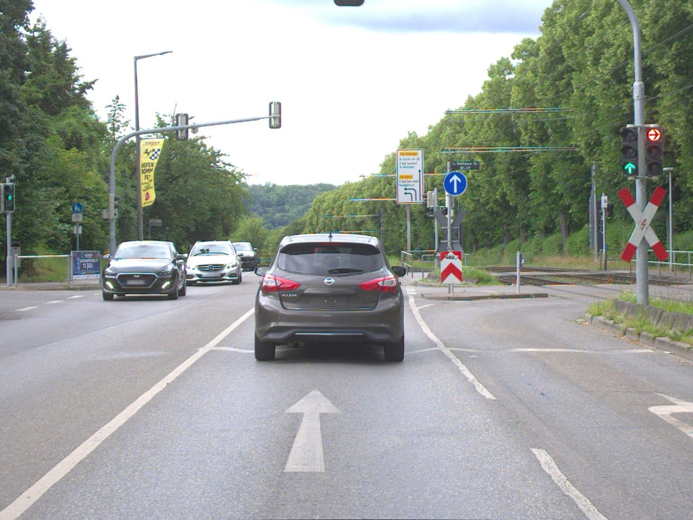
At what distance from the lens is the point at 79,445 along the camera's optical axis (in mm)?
10642

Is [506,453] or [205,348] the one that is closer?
[506,453]

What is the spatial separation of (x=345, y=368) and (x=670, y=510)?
862cm

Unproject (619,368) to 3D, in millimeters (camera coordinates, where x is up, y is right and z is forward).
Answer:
(-1234, 3143, 17050)

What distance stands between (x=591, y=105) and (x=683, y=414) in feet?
213

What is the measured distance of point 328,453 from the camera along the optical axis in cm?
1016

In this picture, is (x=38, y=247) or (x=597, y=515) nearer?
(x=597, y=515)

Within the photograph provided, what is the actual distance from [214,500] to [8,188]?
42.2 meters

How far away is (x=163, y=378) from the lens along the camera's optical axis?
15.6 metres

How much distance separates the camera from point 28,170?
1948 inches

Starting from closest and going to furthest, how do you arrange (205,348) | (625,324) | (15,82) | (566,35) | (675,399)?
(675,399)
(205,348)
(625,324)
(15,82)
(566,35)

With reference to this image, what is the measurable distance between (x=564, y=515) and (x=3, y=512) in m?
3.05

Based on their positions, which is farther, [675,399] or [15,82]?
[15,82]

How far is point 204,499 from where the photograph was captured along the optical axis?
8.58 metres

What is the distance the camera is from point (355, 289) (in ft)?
54.3

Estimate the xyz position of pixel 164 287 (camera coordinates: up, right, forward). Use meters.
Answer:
(-0.66, -4.38, 35.88)

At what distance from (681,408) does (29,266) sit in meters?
39.4

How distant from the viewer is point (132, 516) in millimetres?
8079

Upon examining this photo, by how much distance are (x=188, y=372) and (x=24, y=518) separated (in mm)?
8141

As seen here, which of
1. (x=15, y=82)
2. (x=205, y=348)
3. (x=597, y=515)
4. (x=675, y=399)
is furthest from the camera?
(x=15, y=82)

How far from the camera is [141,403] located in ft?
43.7

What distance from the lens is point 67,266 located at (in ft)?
186

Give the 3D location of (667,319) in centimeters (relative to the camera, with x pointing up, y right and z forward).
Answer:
(-89, 482, 2225)
